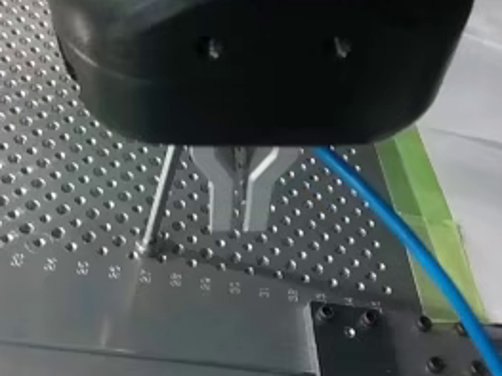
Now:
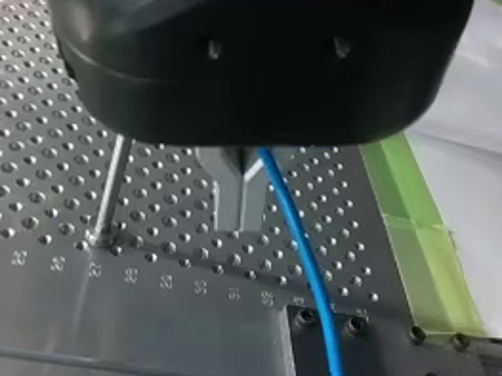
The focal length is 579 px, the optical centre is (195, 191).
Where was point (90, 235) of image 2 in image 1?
[139, 246]
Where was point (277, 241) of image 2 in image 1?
[301, 243]
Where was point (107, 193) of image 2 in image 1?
[155, 208]
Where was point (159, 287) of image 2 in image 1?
[199, 289]
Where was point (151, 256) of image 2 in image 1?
[192, 262]
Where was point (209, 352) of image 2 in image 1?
[244, 344]
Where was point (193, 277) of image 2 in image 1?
[228, 279]
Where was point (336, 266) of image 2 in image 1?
[354, 263]
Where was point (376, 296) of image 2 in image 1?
[390, 290]
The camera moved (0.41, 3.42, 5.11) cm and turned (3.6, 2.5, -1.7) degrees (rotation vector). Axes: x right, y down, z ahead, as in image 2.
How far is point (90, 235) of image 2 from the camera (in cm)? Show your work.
In image 1: (139, 246)
Lens distortion: small
With the camera's turn undone = (139, 246) rotated by (-3.6, -2.5, 1.7) degrees = (111, 281)
Parallax in y = 281 − 235 = 46 px
Pixels from centre = 281 − 191 = 90 px
Depth = (focal length × move down − pixels from centre × move ahead) / parallax = (579 × 3.42 − 90 × 5.11) / 46 = (1980.18 − 459.9) / 46 = 1520.28 / 46 = 33.0 cm
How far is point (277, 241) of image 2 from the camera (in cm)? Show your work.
In image 1: (301, 243)
Lens distortion: small
With the camera's turn undone = (301, 243) rotated by (-3.6, -2.5, 1.7) degrees = (274, 282)
Parallax in y = 282 − 241 = 41 px
Pixels from centre = 282 − 191 = 91 px
Depth = (focal length × move down − pixels from centre × move ahead) / parallax = (579 × 3.42 − 91 × 5.11) / 41 = (1980.18 − 465.01) / 41 = 1515.17 / 41 = 37.0 cm
